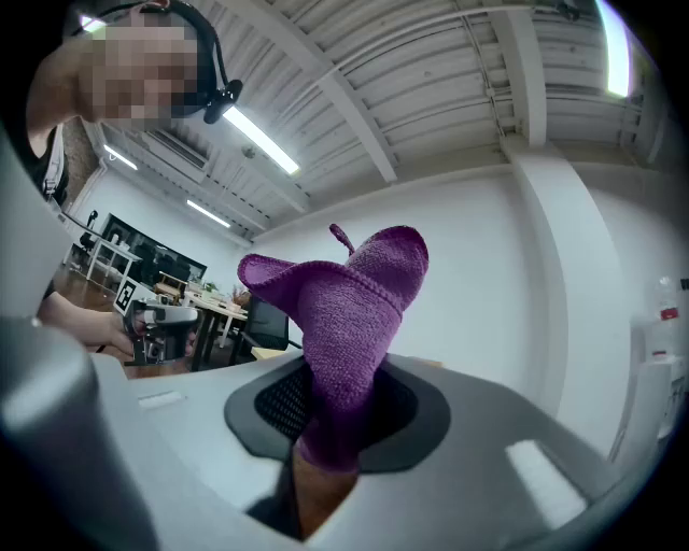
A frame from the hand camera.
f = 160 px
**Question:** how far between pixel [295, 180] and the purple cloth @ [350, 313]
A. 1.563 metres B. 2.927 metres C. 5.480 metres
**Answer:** B

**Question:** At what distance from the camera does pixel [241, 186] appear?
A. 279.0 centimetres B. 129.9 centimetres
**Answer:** A

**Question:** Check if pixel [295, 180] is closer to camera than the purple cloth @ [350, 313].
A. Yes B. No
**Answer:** B

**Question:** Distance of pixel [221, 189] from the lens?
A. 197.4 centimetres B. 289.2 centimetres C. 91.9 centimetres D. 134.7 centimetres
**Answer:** B

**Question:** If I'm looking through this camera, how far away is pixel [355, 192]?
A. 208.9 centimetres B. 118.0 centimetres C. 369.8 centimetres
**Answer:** A

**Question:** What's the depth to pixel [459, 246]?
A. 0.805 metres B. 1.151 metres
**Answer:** B

